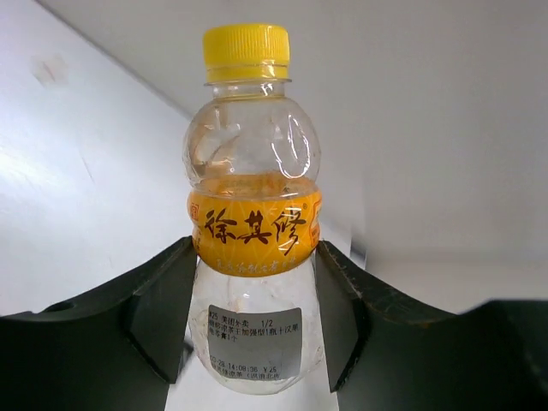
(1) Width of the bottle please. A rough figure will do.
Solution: 2 inches
